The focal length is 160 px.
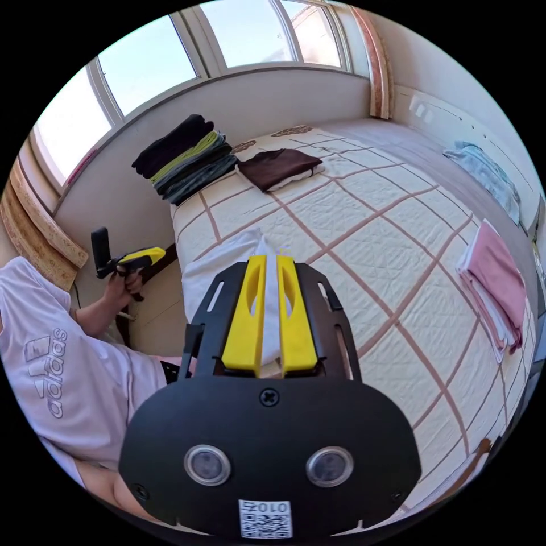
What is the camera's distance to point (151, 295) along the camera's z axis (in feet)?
3.984

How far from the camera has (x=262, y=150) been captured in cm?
65.1

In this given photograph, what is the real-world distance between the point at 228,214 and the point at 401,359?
52.4cm

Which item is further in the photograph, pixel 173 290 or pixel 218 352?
pixel 173 290

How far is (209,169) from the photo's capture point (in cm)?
55.8

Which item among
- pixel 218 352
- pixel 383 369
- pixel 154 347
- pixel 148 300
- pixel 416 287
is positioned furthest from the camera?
pixel 148 300

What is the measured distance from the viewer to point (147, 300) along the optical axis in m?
1.204

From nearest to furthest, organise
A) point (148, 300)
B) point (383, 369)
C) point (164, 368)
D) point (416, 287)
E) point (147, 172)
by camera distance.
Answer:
1. point (383, 369)
2. point (416, 287)
3. point (164, 368)
4. point (147, 172)
5. point (148, 300)

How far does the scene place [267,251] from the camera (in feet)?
1.051

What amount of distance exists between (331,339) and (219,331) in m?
0.052

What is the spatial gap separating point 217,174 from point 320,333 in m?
0.752

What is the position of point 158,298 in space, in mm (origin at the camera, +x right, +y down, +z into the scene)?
(-995, 175, 1177)

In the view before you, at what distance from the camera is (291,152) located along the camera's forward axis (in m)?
0.497

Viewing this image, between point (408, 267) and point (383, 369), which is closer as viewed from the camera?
point (383, 369)

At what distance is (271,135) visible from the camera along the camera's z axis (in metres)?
0.792

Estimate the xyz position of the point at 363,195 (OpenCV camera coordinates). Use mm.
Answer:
(255, -234, 373)

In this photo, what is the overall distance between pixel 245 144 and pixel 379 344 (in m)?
1.146

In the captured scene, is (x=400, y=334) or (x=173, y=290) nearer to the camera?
(x=400, y=334)

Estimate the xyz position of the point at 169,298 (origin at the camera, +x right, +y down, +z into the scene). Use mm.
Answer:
(-857, 165, 1148)

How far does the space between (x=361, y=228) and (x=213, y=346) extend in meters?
0.371

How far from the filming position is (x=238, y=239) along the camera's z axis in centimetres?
36.4

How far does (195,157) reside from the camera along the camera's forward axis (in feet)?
1.599

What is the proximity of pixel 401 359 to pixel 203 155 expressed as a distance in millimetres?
851
